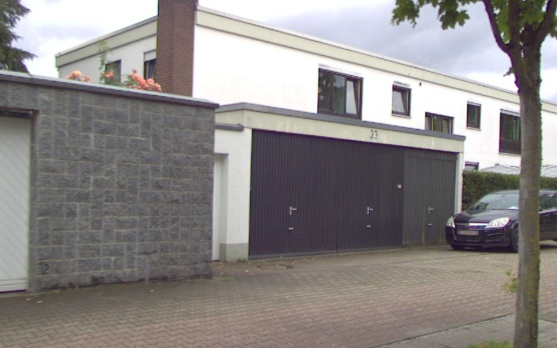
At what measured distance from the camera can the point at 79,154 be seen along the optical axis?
7.04 meters

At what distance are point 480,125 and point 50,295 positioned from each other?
26317mm

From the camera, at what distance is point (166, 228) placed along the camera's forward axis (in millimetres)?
7865

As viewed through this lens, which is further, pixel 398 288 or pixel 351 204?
pixel 351 204

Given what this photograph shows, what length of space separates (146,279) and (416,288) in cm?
366

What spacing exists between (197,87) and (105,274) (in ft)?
38.1

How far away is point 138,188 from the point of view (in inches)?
297

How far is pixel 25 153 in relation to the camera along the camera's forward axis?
6.96 meters

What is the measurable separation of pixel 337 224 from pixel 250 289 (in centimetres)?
621

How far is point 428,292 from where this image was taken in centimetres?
796

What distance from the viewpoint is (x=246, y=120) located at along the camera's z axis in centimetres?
1170

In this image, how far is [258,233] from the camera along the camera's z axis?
39.3 ft

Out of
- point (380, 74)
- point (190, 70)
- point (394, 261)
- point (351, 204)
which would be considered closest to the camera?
point (394, 261)

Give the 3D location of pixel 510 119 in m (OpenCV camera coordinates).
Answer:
(11.78, -2.67, 31.17)

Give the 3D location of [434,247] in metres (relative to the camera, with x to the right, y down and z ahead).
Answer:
(3.92, 1.78, 15.15)

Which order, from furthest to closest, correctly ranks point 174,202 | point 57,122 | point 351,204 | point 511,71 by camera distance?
point 351,204 → point 174,202 → point 57,122 → point 511,71

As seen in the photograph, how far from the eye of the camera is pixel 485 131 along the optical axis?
29.7 m

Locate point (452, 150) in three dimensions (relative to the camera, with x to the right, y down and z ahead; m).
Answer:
(4.76, -0.63, 16.66)

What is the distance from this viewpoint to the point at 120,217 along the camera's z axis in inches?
292

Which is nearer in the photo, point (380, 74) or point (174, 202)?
point (174, 202)

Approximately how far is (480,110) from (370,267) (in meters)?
21.7

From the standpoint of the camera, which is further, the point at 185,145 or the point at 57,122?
the point at 185,145

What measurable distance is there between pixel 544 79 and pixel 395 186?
389 inches
